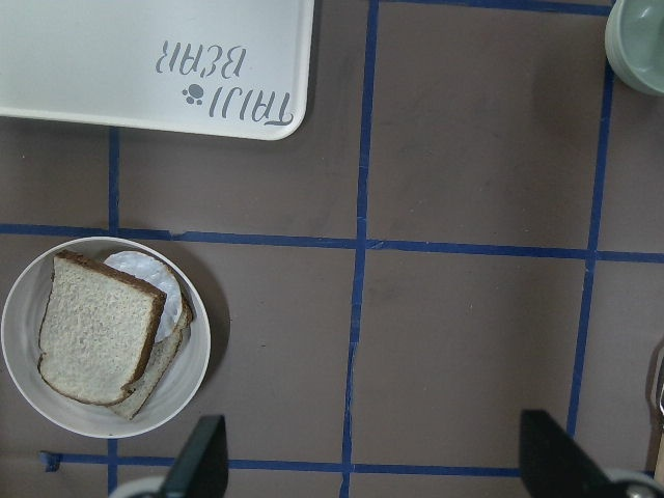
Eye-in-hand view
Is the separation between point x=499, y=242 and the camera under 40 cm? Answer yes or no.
no
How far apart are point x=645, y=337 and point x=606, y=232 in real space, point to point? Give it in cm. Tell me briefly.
Somewhere around 12.1 cm.
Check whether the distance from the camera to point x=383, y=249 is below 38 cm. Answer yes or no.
no
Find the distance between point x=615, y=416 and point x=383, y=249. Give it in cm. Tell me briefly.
Roughly 30.9 cm in a straight line.
